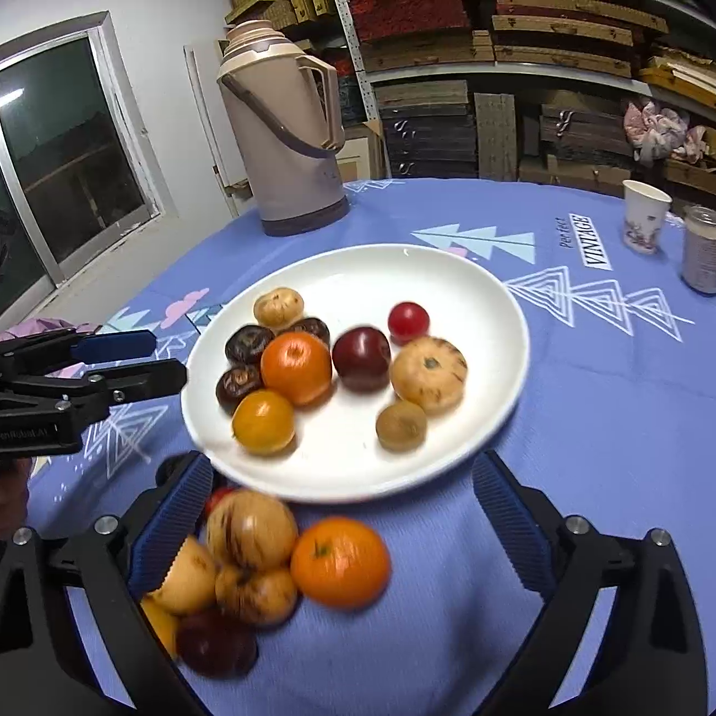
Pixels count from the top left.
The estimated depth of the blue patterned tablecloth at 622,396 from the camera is 7 in.
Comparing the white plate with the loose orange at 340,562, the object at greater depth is the white plate.
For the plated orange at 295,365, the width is 2 in.
